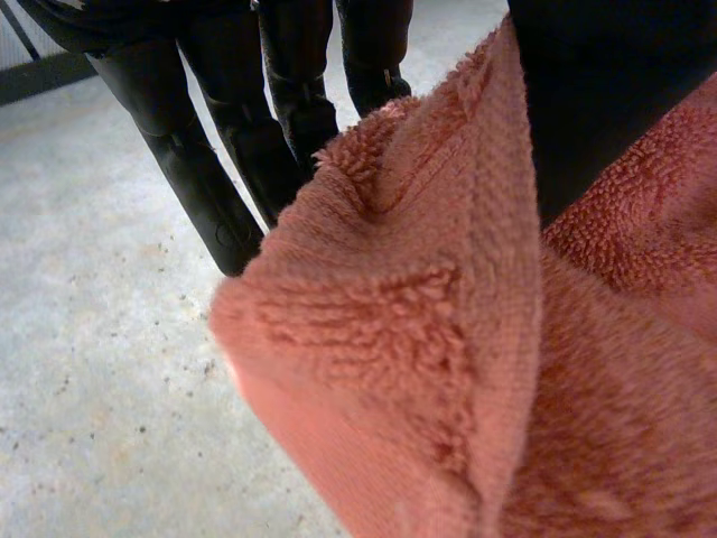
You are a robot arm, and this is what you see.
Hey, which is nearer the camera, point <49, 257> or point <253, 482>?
point <253, 482>
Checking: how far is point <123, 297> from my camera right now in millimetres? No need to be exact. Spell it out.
six hundred eighty-six millimetres
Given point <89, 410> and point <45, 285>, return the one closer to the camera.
point <89, 410>
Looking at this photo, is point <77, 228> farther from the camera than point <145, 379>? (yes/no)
yes
